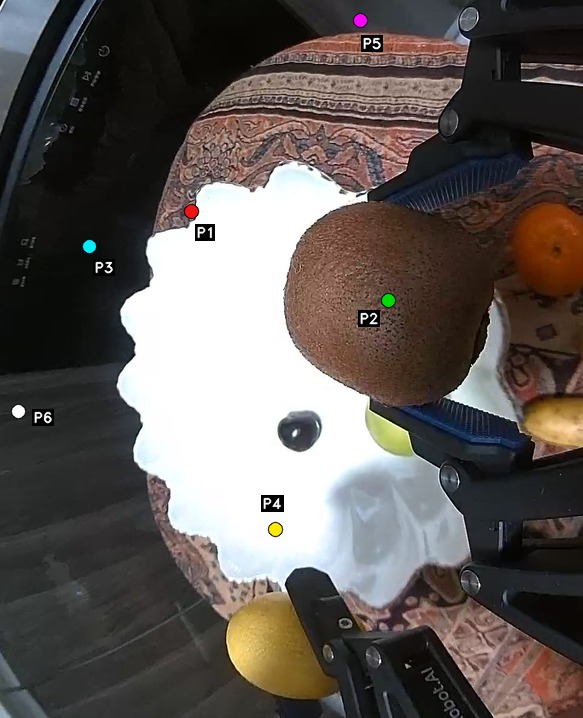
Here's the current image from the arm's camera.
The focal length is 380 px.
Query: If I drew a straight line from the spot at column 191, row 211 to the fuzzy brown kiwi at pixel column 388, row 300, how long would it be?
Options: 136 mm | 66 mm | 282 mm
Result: 282 mm
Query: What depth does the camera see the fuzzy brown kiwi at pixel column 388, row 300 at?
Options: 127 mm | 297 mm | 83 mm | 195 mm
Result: 83 mm
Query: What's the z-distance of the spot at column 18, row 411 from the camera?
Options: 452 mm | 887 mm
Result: 452 mm
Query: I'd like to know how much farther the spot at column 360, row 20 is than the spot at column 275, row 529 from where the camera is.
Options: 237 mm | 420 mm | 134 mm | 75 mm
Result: 75 mm
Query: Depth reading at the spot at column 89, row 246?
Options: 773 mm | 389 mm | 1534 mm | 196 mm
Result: 389 mm
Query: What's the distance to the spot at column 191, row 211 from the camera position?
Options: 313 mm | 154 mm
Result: 313 mm
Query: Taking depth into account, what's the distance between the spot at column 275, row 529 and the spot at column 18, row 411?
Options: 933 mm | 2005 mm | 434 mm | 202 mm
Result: 434 mm
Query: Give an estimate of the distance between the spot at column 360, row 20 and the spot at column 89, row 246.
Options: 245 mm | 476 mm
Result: 476 mm
